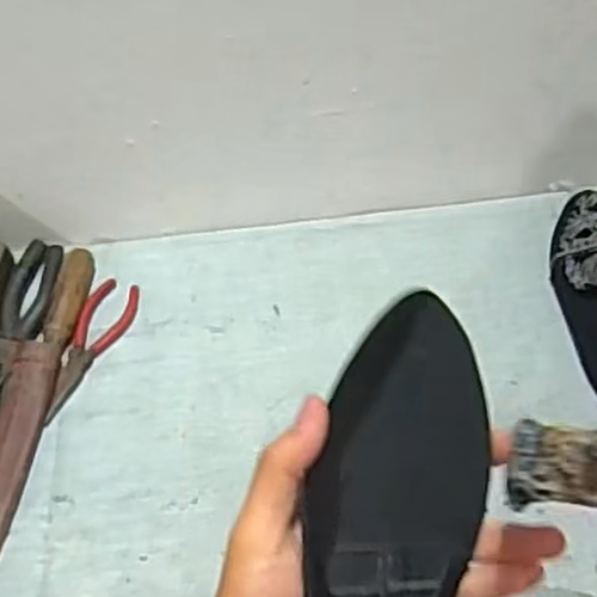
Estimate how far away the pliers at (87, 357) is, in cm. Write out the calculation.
Edge pixels: (140, 291), (44, 425)
Physical size across the line of sight ≈ 14.9 cm
Apparent size = √((140 - 44)² + (425 - 291)²) = 165 px
Focal length ≈ 880 px
Distance from the camera = focal length × physical size / apparent size = 880 × 14.9 / 165 = 79.5 cm
